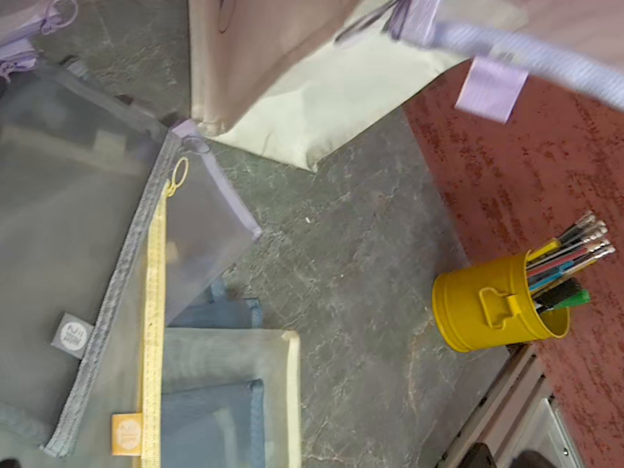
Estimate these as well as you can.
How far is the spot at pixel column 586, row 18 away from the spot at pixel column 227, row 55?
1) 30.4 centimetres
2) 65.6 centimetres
1
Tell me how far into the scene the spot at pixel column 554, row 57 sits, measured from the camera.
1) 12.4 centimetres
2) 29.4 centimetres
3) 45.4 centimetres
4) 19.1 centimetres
4
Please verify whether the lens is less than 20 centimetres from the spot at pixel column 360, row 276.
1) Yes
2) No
2
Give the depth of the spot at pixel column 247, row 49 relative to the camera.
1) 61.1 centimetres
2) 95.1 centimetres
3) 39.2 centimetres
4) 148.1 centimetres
3
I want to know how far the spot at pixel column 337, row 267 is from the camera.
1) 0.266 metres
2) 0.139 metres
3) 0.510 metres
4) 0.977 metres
3
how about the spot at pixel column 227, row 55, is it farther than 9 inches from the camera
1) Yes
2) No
1
